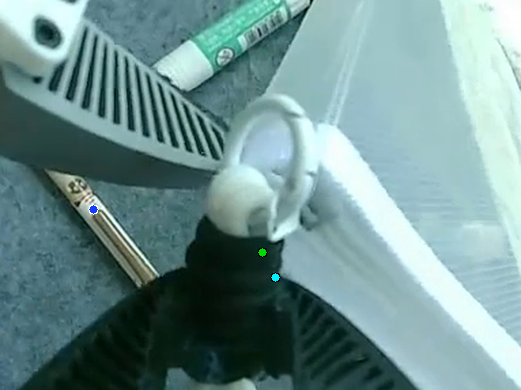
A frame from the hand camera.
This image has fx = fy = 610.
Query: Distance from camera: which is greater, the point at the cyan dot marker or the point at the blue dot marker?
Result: point at the blue dot marker
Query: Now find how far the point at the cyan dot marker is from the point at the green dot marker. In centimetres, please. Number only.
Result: 0.7
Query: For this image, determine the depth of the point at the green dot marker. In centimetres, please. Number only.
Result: 11.3
